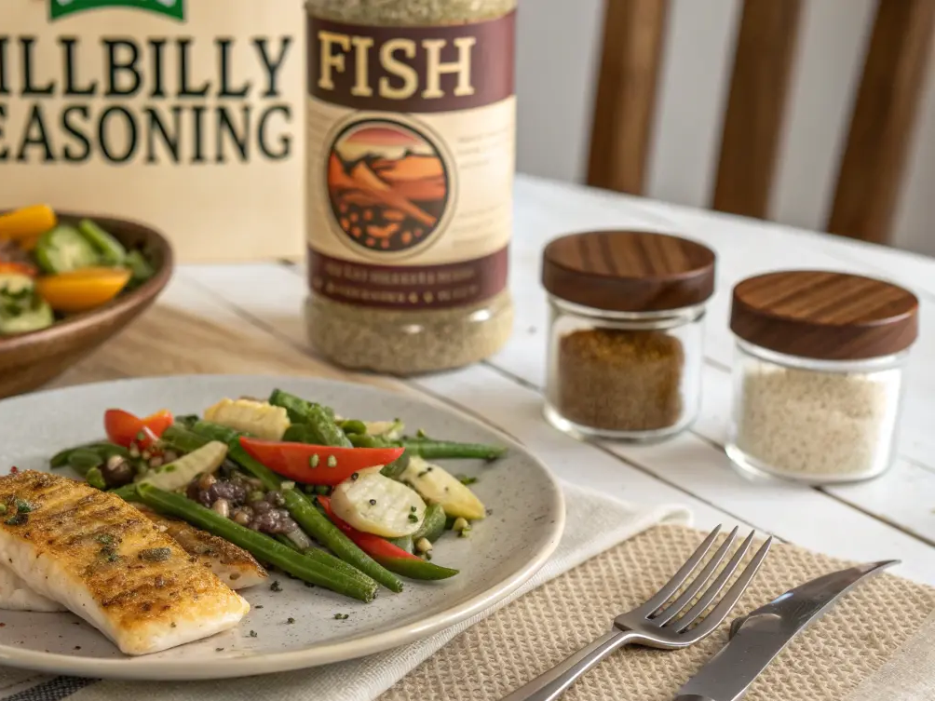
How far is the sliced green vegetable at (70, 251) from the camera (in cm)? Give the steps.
Edge pixels: (34, 254), (98, 254)
True size ≈ 2.6 cm
Apparent size = 98 − 34 = 64 px
Focal length ≈ 2480 px
Depth = focal length × true size ÷ apparent size = 2480 × 2.6 ÷ 64 = 100.8 cm
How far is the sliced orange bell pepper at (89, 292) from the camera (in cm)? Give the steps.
Edge pixels: (39, 294), (131, 275)
True size ≈ 3.8 cm
Apparent size = √((131 − 39)² + (294 − 275)²) = 94 px
Depth = focal length × true size ÷ apparent size = 2480 × 3.8 ÷ 94 = 100.3 cm
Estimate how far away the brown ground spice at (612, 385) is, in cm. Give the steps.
Edge pixels: (557, 379), (681, 379)
True size ≈ 4.8 cm
Apparent size = 681 − 557 = 124 px
Depth = focal length × true size ÷ apparent size = 2480 × 4.8 ÷ 124 = 96.0 cm
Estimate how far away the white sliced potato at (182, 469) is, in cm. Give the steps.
Edge pixels: (140, 483), (223, 443)
True size ≈ 3.2 cm
Apparent size = √((223 − 140)² + (483 − 443)²) = 92 px
Depth = focal length × true size ÷ apparent size = 2480 × 3.2 ÷ 92 = 86.3 cm
